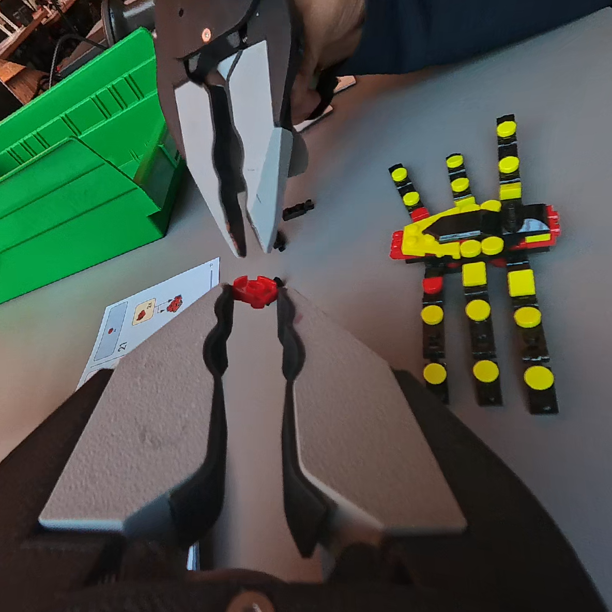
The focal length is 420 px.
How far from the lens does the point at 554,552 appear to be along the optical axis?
0.208 ft

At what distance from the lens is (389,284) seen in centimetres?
21.8

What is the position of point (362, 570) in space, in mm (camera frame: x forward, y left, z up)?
(57, -7, -37)

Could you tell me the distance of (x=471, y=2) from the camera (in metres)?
0.285

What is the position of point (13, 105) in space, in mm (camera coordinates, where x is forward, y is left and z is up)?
(722, 538, 364)

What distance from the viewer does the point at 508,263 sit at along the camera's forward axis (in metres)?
0.191

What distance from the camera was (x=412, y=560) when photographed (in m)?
0.060

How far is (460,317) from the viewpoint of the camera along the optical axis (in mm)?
190

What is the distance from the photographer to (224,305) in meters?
0.118

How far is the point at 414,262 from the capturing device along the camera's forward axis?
20.9cm

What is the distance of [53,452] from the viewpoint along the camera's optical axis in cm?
6.8

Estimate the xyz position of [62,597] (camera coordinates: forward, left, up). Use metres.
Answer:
(0.046, 0.030, -0.037)
